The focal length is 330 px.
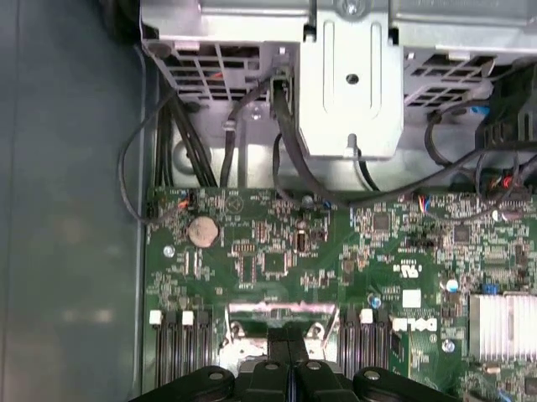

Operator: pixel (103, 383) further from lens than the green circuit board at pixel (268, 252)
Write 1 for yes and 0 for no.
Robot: 0
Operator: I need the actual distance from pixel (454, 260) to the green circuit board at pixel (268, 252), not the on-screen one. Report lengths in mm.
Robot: Around 131 millimetres.
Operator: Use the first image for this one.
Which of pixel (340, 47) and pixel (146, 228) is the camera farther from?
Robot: Pixel (146, 228).
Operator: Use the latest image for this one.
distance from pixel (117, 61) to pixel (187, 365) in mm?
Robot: Around 195 millimetres.
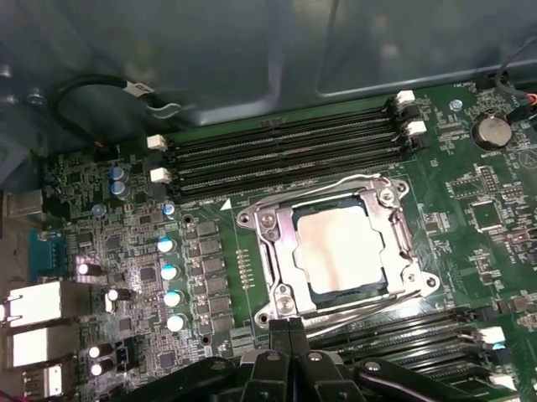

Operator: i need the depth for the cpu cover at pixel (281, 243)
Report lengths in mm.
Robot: Around 182 millimetres.
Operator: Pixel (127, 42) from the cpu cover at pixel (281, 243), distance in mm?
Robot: Around 119 millimetres.
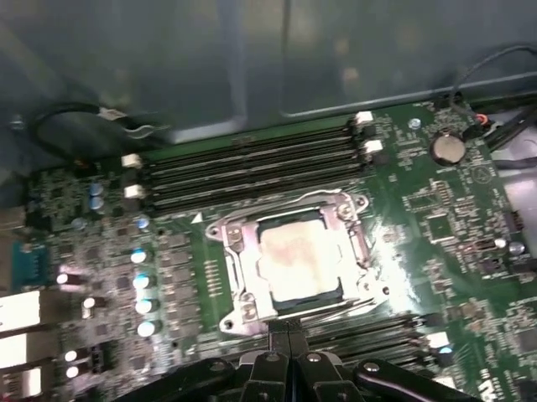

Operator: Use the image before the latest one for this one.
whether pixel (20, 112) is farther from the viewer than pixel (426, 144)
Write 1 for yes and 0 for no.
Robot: 0
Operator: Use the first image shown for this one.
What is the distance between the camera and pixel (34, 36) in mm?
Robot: Around 120 millimetres.
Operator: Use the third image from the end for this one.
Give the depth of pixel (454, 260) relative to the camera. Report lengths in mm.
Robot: Around 232 millimetres.
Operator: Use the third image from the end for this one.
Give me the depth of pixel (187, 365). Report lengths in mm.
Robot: Around 223 millimetres.
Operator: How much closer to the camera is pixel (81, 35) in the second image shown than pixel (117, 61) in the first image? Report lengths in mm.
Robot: 56 millimetres.
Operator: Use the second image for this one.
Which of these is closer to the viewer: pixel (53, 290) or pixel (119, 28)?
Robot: Pixel (119, 28).
